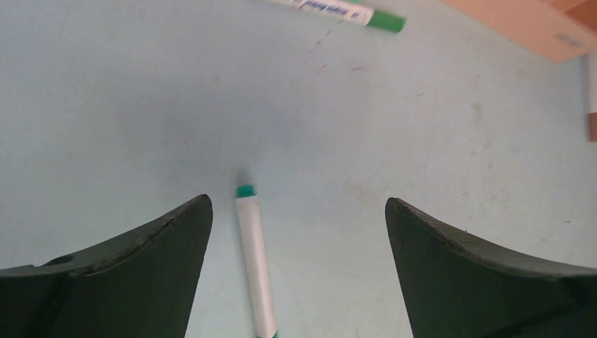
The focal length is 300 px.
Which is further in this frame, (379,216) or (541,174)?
(541,174)

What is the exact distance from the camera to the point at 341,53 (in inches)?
8.90

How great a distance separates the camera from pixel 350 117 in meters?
0.22

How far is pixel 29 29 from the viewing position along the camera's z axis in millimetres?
163

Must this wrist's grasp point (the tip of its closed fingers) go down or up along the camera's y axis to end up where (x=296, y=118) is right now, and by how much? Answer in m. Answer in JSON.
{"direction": "up", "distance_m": 0.053}

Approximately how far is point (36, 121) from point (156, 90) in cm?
6.2

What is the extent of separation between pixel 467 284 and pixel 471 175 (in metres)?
0.21

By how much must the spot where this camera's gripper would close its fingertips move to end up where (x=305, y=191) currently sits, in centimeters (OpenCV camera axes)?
(0.6, -0.3, 5.8)

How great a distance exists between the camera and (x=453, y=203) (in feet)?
0.82

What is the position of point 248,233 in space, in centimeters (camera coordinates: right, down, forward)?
(-3.2, 3.9, 18.9)

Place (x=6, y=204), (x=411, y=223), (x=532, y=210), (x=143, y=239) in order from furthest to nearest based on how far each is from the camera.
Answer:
(x=532, y=210), (x=6, y=204), (x=411, y=223), (x=143, y=239)

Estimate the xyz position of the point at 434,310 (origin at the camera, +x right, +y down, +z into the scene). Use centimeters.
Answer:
(4.4, 4.6, 9.8)

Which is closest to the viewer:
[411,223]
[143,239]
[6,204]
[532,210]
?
[143,239]

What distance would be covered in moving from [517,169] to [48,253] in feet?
1.18

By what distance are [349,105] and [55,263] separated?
19.2 cm

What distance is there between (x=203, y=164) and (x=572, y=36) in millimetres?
334

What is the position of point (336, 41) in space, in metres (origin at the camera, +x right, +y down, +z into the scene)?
(0.027, -0.096, 0.226)

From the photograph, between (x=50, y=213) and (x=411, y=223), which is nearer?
(x=411, y=223)

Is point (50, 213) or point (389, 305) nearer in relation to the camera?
point (50, 213)

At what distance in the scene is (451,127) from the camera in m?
0.26

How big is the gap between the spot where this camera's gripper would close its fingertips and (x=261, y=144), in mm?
66

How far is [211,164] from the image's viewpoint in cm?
18.8

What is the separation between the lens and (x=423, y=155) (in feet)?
0.80

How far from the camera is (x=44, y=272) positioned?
61 millimetres

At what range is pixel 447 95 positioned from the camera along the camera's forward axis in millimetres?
258

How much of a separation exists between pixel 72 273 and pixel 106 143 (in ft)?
0.42

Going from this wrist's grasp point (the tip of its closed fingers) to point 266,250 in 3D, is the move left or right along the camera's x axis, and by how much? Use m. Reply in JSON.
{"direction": "left", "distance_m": 0.020}
